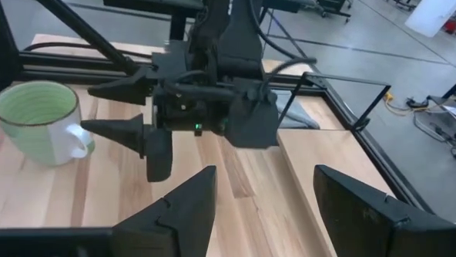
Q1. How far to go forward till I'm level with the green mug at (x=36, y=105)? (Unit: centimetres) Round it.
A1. 24 centimetres along the approach axis.

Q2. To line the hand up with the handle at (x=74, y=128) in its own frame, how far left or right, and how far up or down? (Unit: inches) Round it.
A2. It's 9 inches to the left and 2 inches down.

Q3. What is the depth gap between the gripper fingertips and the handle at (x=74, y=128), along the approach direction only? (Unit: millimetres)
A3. Looks like 212 millimetres.

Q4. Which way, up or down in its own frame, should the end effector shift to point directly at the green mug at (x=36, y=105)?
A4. The gripper should go down.

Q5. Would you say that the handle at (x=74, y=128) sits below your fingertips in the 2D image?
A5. No.

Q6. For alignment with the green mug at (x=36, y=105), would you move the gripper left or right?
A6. Left, as far as I can tell.

